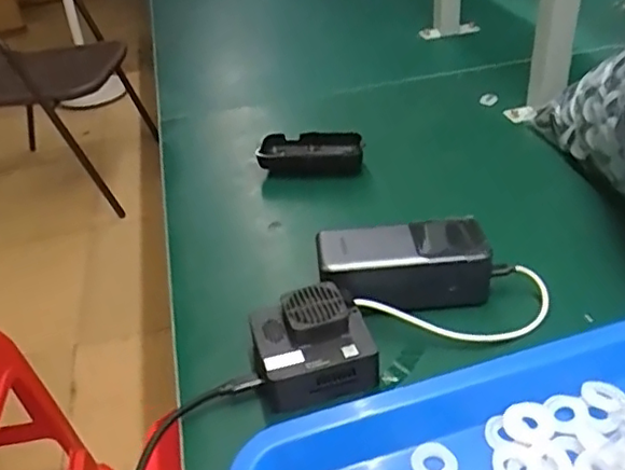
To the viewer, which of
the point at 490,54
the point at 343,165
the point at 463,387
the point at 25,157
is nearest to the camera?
the point at 463,387

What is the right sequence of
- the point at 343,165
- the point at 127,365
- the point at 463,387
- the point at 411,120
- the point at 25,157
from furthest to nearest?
1. the point at 25,157
2. the point at 127,365
3. the point at 411,120
4. the point at 343,165
5. the point at 463,387

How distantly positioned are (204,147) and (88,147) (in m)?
1.687

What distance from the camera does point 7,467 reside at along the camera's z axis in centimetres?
121.8

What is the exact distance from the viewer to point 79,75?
6.903ft

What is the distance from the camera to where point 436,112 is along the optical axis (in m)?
0.788

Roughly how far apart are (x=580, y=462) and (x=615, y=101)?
320 mm

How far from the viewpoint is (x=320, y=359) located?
1.444ft

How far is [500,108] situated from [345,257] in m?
0.395

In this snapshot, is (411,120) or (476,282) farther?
(411,120)

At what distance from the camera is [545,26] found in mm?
704

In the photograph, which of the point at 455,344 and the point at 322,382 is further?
the point at 455,344

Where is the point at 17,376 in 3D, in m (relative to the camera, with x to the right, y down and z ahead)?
(-0.445, 0.214, 0.987)

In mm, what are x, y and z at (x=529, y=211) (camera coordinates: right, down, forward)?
(222, -24, 668)

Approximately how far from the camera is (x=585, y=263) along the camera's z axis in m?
0.647

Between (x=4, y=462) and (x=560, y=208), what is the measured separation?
42.88 inches

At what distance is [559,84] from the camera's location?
0.729 m

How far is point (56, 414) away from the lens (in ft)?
3.560

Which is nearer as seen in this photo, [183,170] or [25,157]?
[183,170]

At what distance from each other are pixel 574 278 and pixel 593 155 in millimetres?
122

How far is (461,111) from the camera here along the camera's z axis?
78.6cm

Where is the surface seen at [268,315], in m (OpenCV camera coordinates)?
(-0.032, 0.058, 0.474)

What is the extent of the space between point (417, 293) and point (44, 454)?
101.7 centimetres
